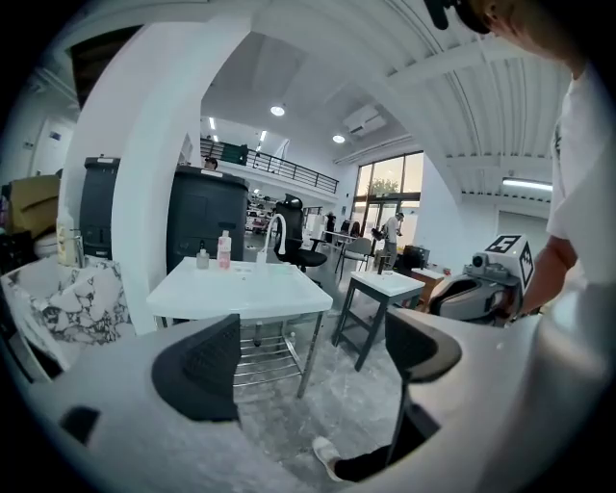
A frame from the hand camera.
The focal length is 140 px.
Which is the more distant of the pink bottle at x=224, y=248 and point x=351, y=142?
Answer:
point x=351, y=142
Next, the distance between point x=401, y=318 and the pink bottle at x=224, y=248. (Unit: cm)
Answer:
80.8
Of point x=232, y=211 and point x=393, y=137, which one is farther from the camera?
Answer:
point x=393, y=137
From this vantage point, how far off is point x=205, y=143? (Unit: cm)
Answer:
412.4
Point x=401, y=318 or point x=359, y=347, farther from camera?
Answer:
point x=359, y=347
